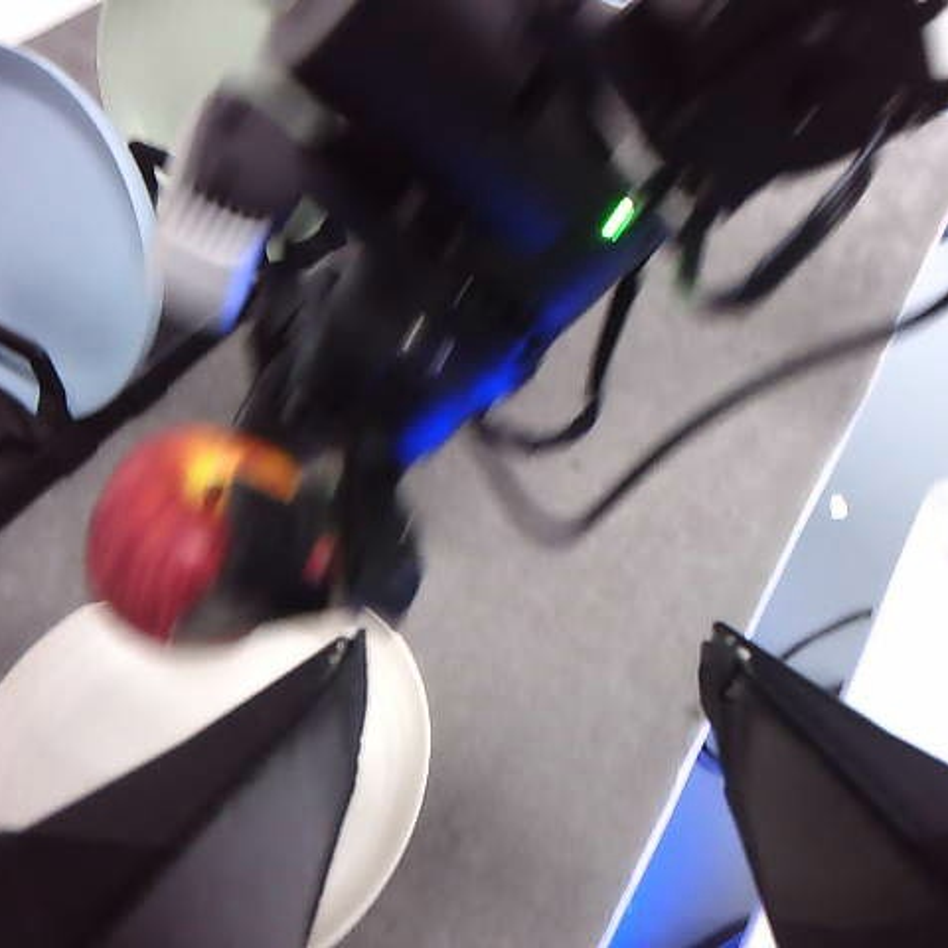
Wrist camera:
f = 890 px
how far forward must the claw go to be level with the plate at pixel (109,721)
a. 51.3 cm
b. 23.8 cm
b
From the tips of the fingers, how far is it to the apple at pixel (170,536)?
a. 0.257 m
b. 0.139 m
b
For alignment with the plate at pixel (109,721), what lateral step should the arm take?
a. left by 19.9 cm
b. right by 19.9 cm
a
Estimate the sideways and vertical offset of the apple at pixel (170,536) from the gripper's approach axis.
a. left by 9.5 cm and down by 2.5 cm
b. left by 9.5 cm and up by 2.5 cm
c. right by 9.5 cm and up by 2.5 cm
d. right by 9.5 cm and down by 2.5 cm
a
